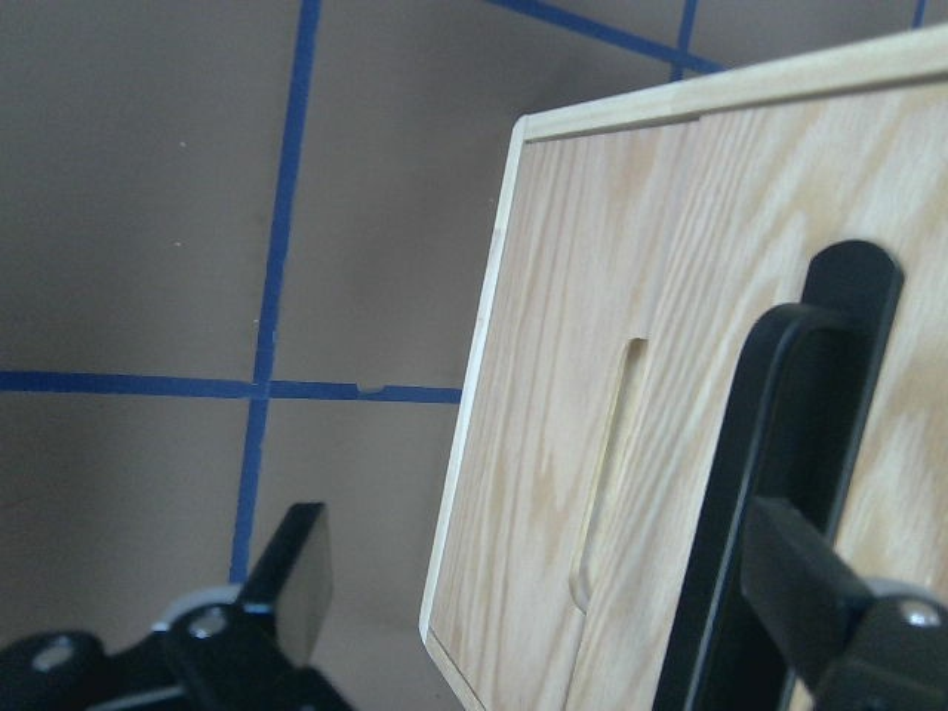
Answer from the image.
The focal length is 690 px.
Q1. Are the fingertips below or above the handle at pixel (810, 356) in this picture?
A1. Below.

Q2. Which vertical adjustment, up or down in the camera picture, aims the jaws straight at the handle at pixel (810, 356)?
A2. Up.

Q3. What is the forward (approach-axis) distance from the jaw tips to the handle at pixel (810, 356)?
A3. 0.045 meters.

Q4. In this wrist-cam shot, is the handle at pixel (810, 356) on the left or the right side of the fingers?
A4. Right.

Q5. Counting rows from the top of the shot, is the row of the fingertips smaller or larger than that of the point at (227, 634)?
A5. Smaller.

